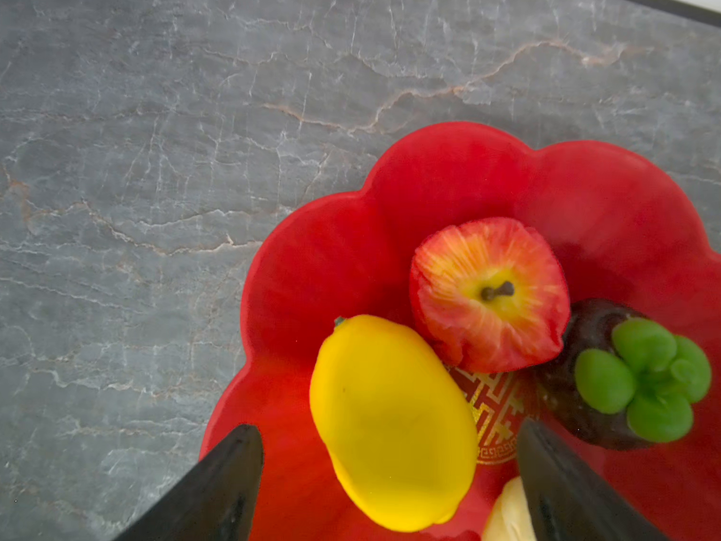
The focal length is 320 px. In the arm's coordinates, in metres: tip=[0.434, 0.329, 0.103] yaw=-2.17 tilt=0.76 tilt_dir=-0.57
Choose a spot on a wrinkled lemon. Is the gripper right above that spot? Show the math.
Wrinkled lemon: pixel (390, 411)
Spot straight below the gripper: (386, 419)
Offset right in the image ~ 0.001 m
Offset up in the image ~ 0.003 m
Image right, in the arm's axes = (cos(yaw), sin(yaw)) = (cos(-2.17), sin(-2.17)) = (-0.564, -0.826)
Image up, in the arm's axes = (-sin(yaw), cos(yaw)) = (0.826, -0.564)
Move = offset right * image right + offset up * image up = 0.001 * (-0.564, -0.826) + 0.003 * (0.826, -0.564) = (0.002, -0.003) m
Goal = tip + move = (0.434, 0.329) + (0.002, -0.003) = (0.436, 0.326) m
Distance to move = sqrt(0.002**2 + (-0.003)**2) = 0.004 m
Lined up (within 0.02 m)? 0.004 < 0.02, so yes
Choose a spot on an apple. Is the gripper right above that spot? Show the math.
Apple: pixel (489, 286)
Spot straight below the gripper: (386, 419)
Offset right in the image ~ 0.040 m
Offset up in the image ~ 0.046 m
Image right, in the arm's axes = (cos(yaw), sin(yaw)) = (cos(-2.17), sin(-2.17)) = (-0.564, -0.826)
Image up, in the arm's axes = (-sin(yaw), cos(yaw)) = (0.826, -0.564)
Move = offset right * image right + offset up * image up = 0.040 * (-0.564, -0.826) + 0.046 * (0.826, -0.564) = (0.015, -0.059) m
Goal = tip + move = (0.434, 0.329) + (0.015, -0.059) = (0.449, 0.270) m
Distance to move = sqrt(0.015**2 + (-0.059)**2) = 0.061 m
Lined up (within 0.02 m)? 0.061 >= 0.02, so no
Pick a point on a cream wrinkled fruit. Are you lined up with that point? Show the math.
Cream wrinkled fruit: pixel (501, 522)
Spot straight below the gripper: (386, 419)
Offset right in the image ~ 0.046 m
Offset up in the image ~ -0.039 m
Image right, in the arm's axes = (cos(yaw), sin(yaw)) = (cos(-2.17), sin(-2.17)) = (-0.564, -0.826)
Image up, in the arm's axes = (-sin(yaw), cos(yaw)) = (0.826, -0.564)
Move = offset right * image right + offset up * image up = 0.046 * (-0.564, -0.826) + (-0.039) * (0.826, -0.564) = (-0.058, -0.016) m
Goal = tip + move = (0.434, 0.329) + (-0.058, -0.016) = (0.376, 0.313) m
Distance to move = sqrt((-0.058)**2 + (-0.016)**2) = 0.060 m
Lined up (within 0.02 m)? 0.060 >= 0.02, so no
